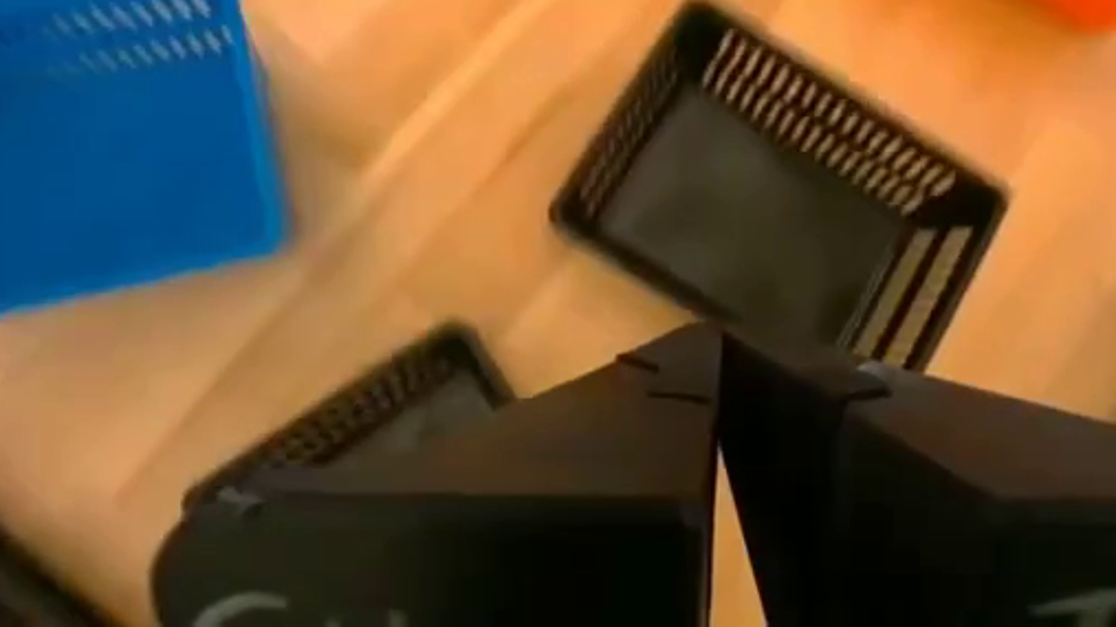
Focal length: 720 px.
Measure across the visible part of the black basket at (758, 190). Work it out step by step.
Actual span: about 16.4 cm
Edges: (620, 103), (952, 315)
Span in the image = sqrt((952 - 620)^2 + (315 - 103)^2) = 394 px
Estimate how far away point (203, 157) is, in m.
0.307
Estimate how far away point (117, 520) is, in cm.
28.1
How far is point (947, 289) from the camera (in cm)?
29.9
